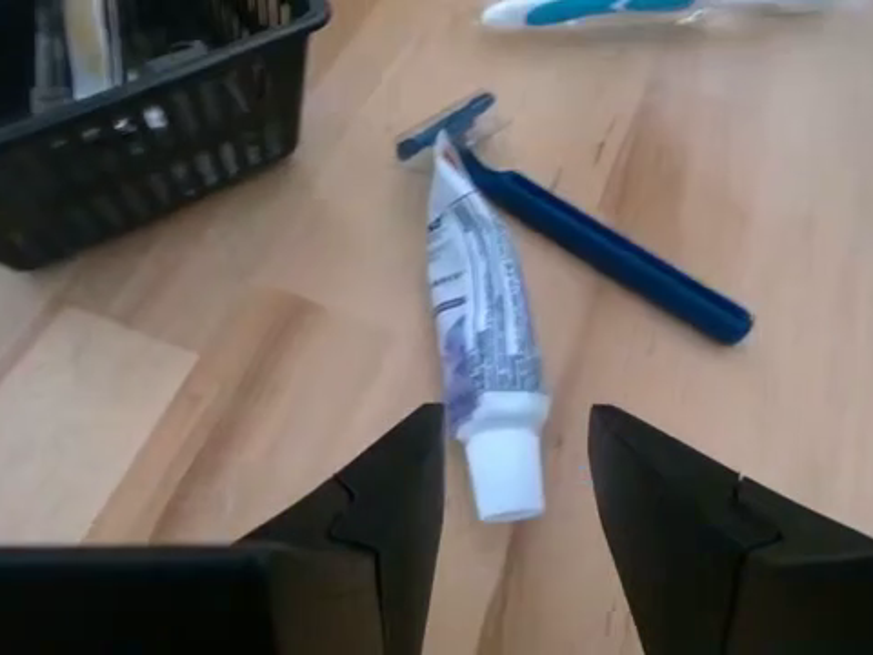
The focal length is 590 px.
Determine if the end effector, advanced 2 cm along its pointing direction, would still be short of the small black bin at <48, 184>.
Yes
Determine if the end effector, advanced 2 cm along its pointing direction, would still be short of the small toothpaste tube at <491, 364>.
Yes
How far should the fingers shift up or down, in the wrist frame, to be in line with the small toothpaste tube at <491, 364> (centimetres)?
Up by 0.1 cm
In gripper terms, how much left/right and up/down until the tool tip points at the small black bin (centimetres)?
Left by 10.8 cm, then up by 4.1 cm
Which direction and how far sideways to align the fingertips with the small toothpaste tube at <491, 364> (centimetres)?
Left by 0.4 cm
